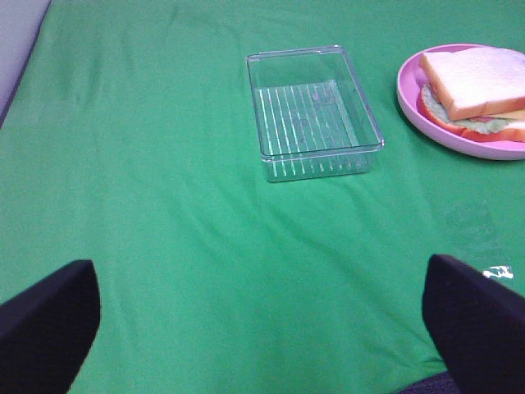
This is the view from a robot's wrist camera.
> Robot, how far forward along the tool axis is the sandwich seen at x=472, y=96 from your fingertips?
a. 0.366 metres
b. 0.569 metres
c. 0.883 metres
a
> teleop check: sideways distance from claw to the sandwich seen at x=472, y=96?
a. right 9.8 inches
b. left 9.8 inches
a
